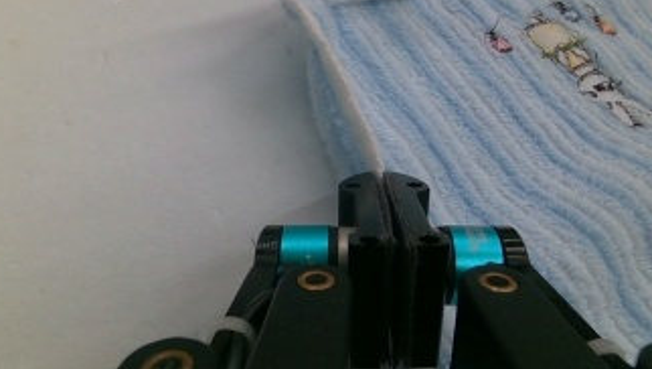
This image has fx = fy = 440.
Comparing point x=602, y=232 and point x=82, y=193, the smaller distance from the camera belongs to point x=82, y=193.
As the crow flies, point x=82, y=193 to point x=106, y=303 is 29 mm.
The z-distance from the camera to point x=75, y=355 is 88 mm.
